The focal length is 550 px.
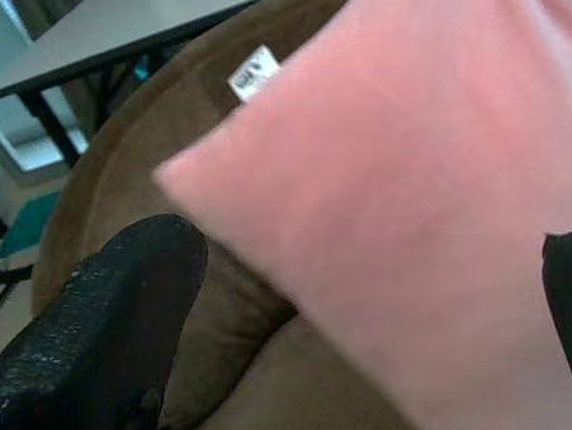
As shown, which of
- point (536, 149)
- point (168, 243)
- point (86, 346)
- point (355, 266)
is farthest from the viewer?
point (355, 266)

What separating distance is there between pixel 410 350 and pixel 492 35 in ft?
0.548

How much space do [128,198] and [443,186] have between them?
45.4 cm

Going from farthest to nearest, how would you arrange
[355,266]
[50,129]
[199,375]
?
[50,129] → [199,375] → [355,266]

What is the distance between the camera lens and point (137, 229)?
8.8cm

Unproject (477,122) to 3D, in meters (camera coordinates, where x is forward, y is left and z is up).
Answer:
(0.234, -0.084, 0.040)

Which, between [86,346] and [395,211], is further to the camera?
[395,211]

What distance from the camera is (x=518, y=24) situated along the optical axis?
21.4cm

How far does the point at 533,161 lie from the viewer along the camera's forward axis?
23.1 centimetres

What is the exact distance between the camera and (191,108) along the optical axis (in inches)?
26.58

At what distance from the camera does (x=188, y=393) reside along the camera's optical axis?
64.5 centimetres

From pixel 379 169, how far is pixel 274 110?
6.1cm

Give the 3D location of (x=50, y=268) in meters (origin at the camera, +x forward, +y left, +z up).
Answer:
(0.602, 0.250, -0.056)

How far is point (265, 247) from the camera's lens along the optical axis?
0.300 m

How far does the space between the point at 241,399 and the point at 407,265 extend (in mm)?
458

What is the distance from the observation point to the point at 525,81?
22.1 centimetres

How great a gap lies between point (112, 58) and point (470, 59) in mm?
740

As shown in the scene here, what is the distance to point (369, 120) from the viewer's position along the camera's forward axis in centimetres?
25.3

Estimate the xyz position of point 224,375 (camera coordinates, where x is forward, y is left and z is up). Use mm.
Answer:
(682, 74, -196)

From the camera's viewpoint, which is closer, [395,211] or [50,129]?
[395,211]

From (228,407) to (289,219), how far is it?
45.0cm

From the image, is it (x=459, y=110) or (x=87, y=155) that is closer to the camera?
(x=459, y=110)

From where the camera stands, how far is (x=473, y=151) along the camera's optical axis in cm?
23.9
